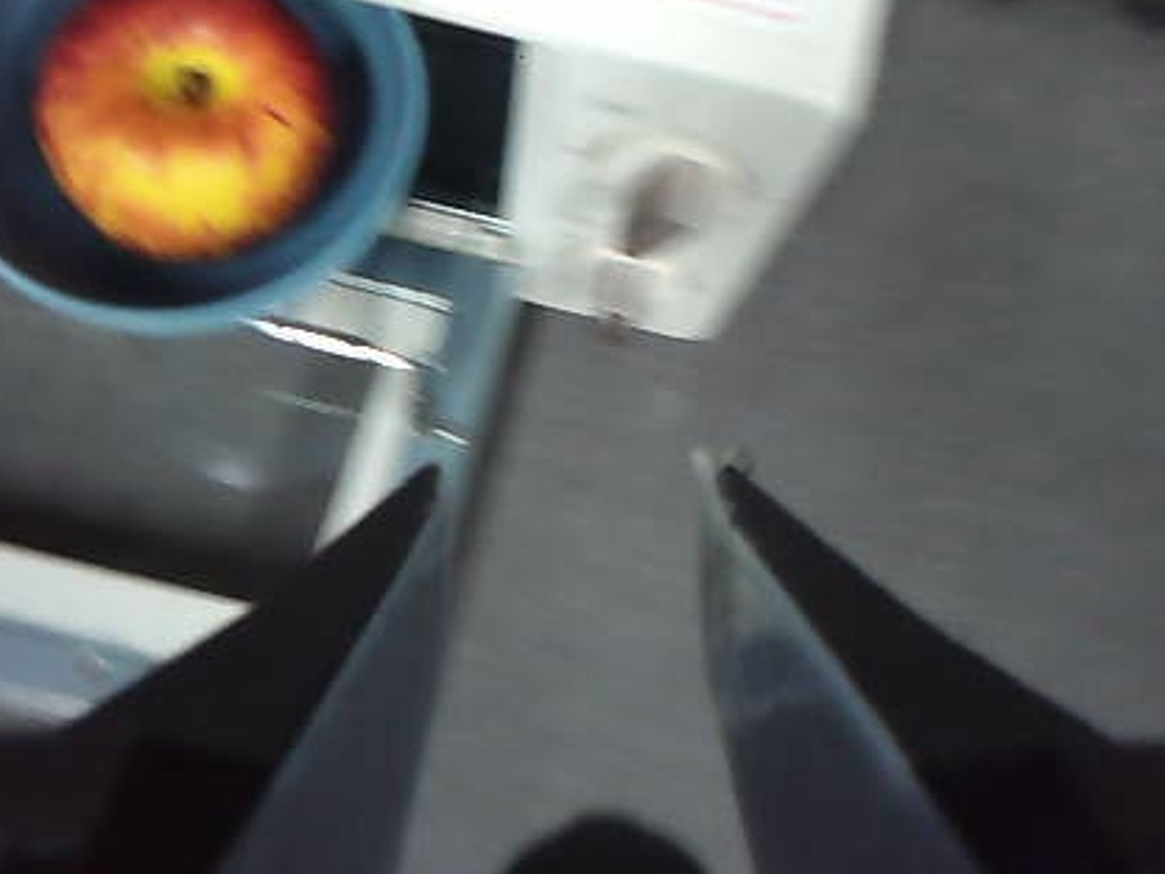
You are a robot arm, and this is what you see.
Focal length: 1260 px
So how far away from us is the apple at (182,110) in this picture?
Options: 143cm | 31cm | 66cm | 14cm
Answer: 31cm
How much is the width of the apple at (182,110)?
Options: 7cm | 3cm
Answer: 7cm
